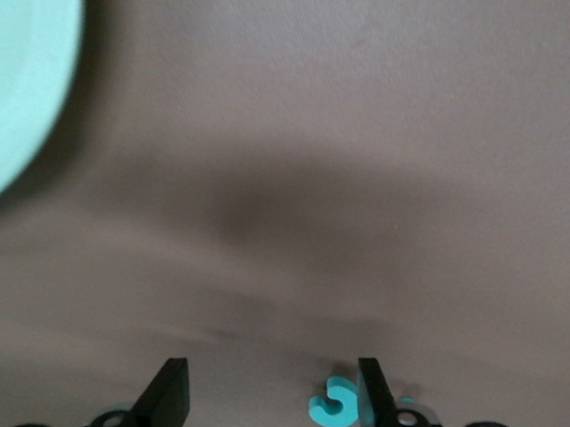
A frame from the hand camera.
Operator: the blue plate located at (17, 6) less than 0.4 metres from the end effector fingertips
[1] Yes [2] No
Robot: [1]
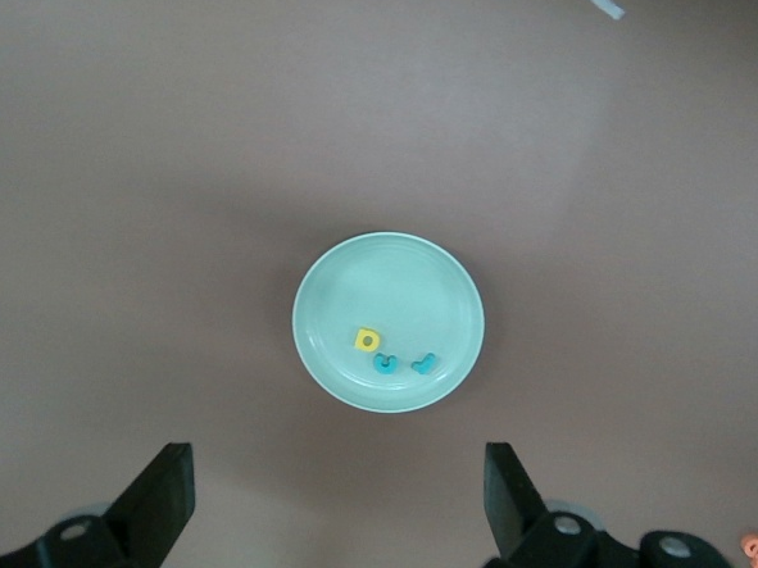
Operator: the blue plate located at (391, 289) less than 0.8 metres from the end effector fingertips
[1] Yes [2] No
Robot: [1]
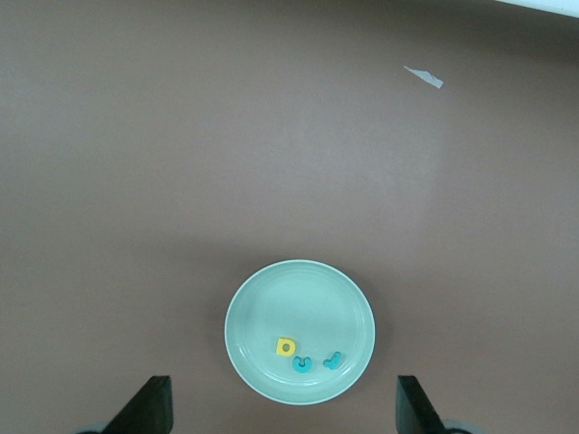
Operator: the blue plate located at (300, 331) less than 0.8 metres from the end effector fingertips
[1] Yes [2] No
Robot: [1]
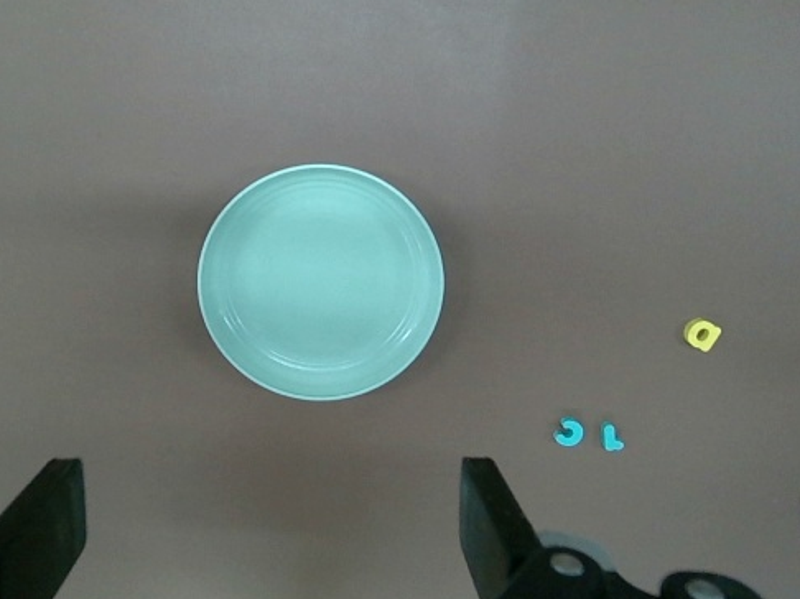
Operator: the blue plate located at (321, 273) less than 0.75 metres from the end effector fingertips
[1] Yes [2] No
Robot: [1]
